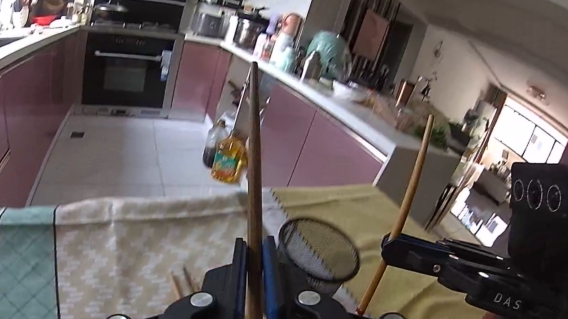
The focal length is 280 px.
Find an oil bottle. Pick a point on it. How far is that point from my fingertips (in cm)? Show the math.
Where the fingertips would meet: at (252, 246), depth ≈ 13.1 cm
Oil bottle: at (229, 158), depth ≈ 175.2 cm
Forward = object depth - fingertip depth = 175.2 - 13.1 = 162.1 cm
Right of the fingertips ≈ -15.0 cm
Down from the fingertips ≈ -13.8 cm
Total distance = √(forward² + right² + down²) = √(162.1² + (-15.0)² + (-13.8)²) = 163.4 cm
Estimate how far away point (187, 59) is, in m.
2.16
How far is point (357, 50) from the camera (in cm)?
334.6
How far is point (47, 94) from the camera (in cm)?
125.8
